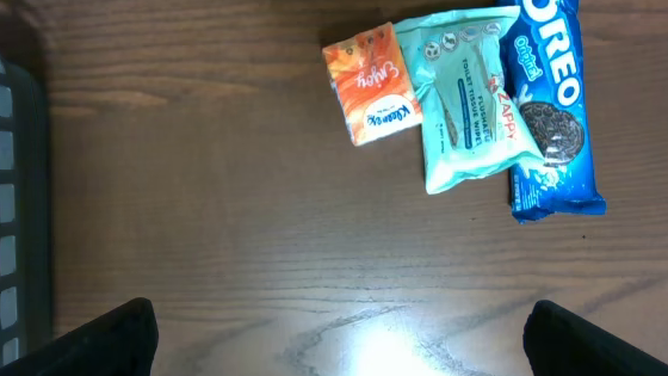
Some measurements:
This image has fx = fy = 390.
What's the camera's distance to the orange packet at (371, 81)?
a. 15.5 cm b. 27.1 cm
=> b.
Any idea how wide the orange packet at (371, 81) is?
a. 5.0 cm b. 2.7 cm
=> a.
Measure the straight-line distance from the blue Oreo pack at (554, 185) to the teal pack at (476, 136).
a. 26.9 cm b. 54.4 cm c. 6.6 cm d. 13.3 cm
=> c.
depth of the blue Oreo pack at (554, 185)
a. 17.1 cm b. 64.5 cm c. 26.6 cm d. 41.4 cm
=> c.
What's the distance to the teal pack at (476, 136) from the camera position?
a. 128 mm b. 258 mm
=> b.
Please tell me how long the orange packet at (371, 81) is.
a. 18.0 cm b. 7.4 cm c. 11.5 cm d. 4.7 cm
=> b.
